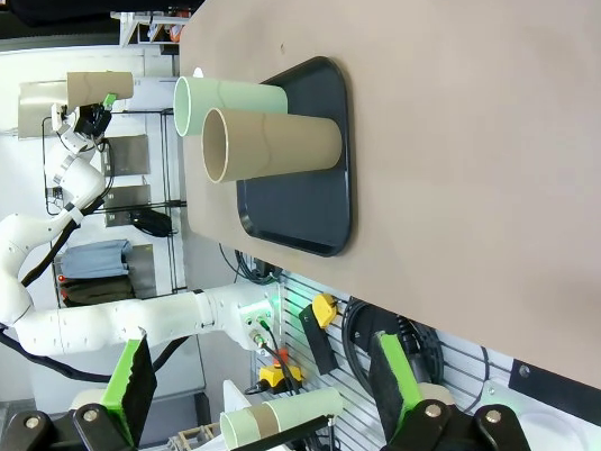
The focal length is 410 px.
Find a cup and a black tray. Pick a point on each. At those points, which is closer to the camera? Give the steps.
Cup: pixel (198, 95), depth ≈ 52.2 cm
Black tray: pixel (300, 210), depth ≈ 60.2 cm
Comparison: 52.2 < 60.2
Closer to the camera: cup
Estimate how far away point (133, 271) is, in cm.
427.5
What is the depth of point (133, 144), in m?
4.146
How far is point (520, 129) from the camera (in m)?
0.275
